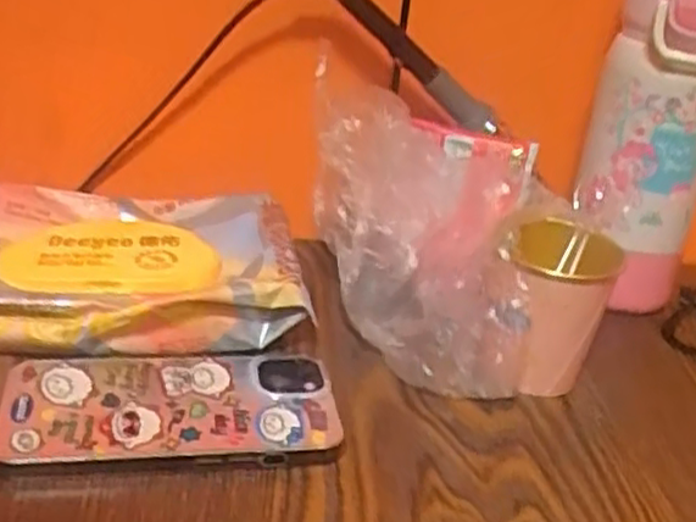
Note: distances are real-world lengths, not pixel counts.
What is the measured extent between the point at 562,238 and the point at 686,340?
0.124m

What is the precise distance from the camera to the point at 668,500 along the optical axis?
358 mm

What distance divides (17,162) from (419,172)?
322mm

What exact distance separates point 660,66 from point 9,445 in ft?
1.169

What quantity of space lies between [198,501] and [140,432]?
42 millimetres

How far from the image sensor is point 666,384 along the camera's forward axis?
0.451 metres

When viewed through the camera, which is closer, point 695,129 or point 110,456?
point 110,456

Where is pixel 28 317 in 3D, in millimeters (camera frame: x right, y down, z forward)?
(-155, 28, 409)

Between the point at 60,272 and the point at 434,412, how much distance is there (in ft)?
0.677

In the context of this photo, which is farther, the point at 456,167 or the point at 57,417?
the point at 456,167

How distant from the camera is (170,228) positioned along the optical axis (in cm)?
48.8

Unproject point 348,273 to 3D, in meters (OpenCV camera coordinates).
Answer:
(0.000, 0.007, 0.446)

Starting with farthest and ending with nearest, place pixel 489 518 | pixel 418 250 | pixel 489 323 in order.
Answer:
pixel 418 250, pixel 489 323, pixel 489 518

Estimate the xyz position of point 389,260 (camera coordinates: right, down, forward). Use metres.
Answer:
(0.022, 0.000, 0.449)

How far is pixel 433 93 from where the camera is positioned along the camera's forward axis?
0.531 metres

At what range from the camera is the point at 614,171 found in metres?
0.466

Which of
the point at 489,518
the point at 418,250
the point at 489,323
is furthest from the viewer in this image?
the point at 418,250

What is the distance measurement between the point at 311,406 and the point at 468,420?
0.260 ft

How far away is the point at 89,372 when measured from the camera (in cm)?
40.7

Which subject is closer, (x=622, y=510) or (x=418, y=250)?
(x=622, y=510)

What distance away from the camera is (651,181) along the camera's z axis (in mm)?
462

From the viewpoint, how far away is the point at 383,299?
456mm

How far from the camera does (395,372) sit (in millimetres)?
431
